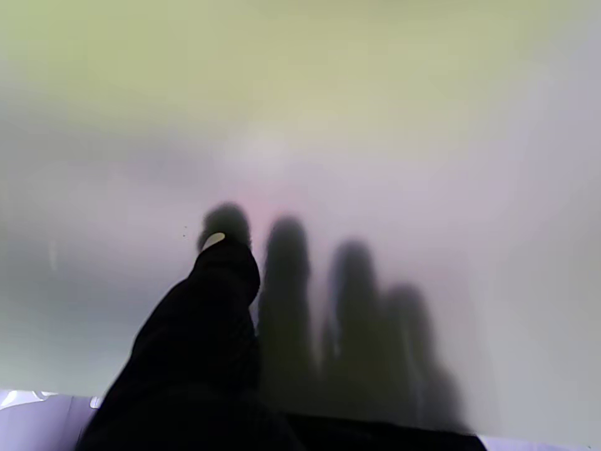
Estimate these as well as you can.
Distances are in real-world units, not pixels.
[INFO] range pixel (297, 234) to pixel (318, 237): 9 mm
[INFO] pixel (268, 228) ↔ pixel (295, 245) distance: 12 mm
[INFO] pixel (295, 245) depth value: 133 mm
